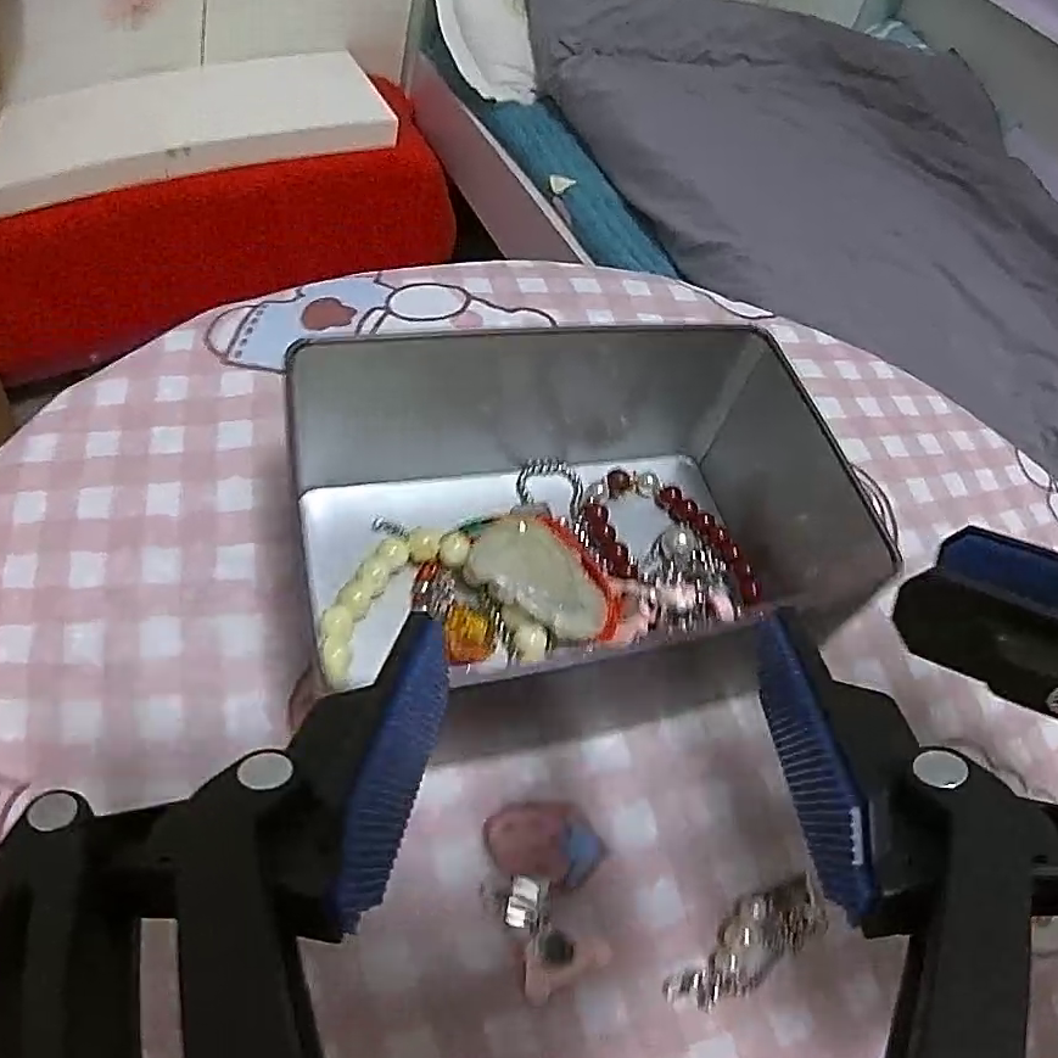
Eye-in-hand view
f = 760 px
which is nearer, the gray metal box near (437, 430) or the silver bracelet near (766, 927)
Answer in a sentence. Of the gray metal box near (437, 430) and the silver bracelet near (766, 927), the lower depth value goes to the silver bracelet.
